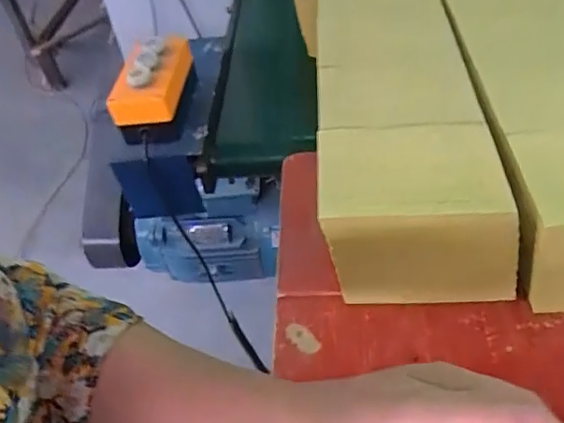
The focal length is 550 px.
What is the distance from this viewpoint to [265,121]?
41.40 inches

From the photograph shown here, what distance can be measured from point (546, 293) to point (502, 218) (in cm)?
10.7

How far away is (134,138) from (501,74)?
633 mm

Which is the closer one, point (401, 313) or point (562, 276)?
point (562, 276)

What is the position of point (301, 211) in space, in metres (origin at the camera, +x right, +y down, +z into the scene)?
(0.025, 0.001, 0.692)

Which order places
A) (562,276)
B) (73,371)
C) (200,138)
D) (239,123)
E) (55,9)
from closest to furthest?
(73,371) < (562,276) < (200,138) < (239,123) < (55,9)

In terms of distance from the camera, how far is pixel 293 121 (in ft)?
3.204

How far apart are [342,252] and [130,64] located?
359 mm

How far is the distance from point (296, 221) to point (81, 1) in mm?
1759

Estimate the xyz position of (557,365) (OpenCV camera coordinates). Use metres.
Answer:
(0.237, 0.132, 0.457)

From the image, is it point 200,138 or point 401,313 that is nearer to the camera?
point 401,313

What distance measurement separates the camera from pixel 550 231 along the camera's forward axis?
0.429 meters

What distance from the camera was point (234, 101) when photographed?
1.118 meters

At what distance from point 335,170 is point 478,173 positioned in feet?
0.514

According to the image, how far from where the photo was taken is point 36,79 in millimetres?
2139

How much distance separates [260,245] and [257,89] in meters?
0.400

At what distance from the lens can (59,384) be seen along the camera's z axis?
0.331m

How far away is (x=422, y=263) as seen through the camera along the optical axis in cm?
48.0

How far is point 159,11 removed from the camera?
1.144 meters

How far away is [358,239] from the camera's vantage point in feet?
1.524

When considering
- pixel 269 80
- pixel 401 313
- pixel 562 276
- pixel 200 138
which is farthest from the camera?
pixel 269 80

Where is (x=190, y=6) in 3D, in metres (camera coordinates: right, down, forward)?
(-0.177, -0.398, 1.079)

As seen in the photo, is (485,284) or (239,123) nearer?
(485,284)
